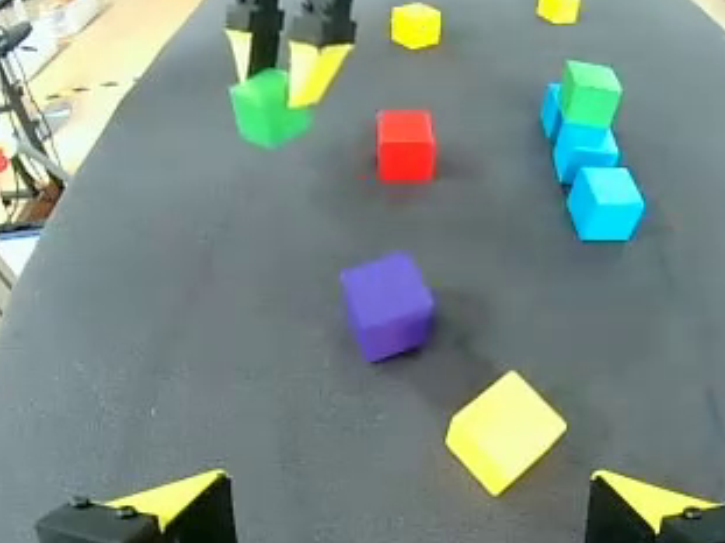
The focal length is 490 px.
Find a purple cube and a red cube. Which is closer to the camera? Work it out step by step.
Purple cube: at (385, 301), depth ≈ 19.2 cm
Red cube: at (406, 145), depth ≈ 25.4 cm
Depths: 19.2 < 25.4
Closer to the camera: purple cube
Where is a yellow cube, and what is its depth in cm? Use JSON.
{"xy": [507, 432], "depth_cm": 16.3}
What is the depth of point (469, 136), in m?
0.304
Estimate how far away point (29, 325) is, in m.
0.208
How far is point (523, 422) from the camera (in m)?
0.166
